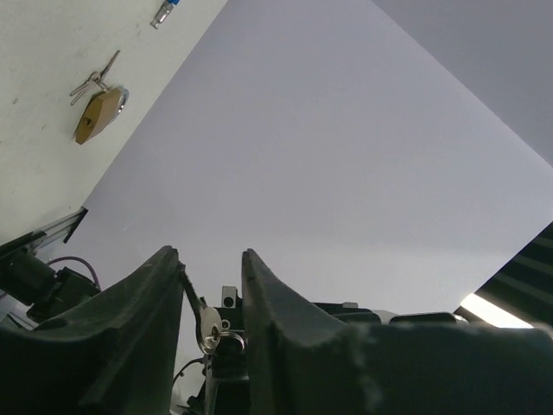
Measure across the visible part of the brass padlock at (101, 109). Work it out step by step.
True span: about 8.5 cm
Endpoints: (76, 142), (120, 87)
Apparent span = sqrt((120 - 76)^2 + (142 - 87)^2) = 70 px
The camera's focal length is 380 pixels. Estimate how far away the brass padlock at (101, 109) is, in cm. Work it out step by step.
Depth = focal length * true span / apparent span = 380 * 8.5 / 70 = 46.1 cm
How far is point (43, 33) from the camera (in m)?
0.257
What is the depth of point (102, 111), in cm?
42.7
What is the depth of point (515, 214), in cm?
92.4
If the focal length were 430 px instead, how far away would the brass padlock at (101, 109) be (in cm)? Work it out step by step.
Depth = focal length * true span / apparent span = 430 * 8.5 / 70 = 52.2 cm
